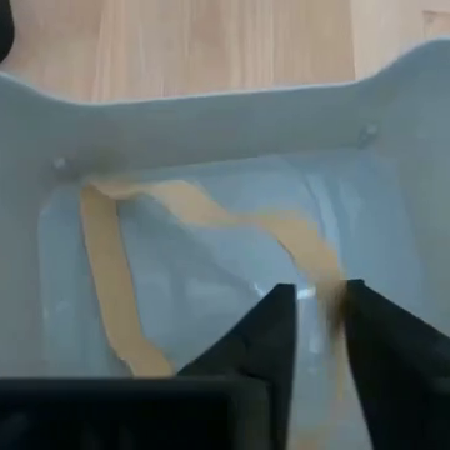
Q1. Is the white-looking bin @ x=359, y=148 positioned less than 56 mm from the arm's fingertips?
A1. no

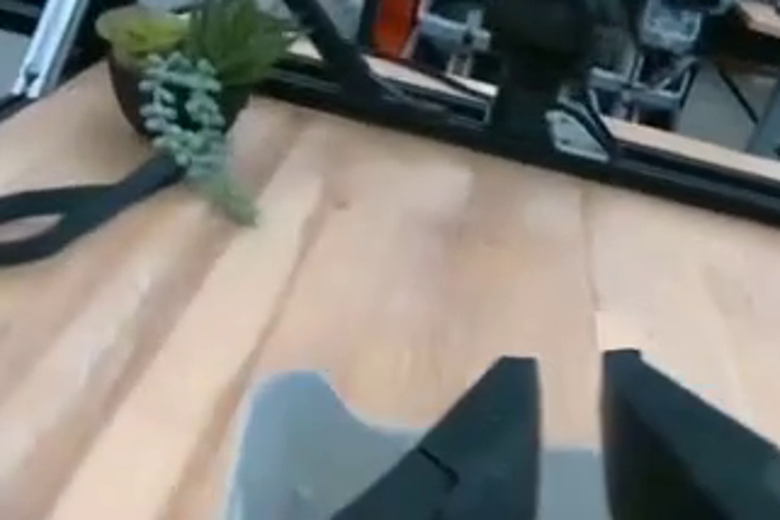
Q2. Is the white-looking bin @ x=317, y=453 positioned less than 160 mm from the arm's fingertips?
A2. no

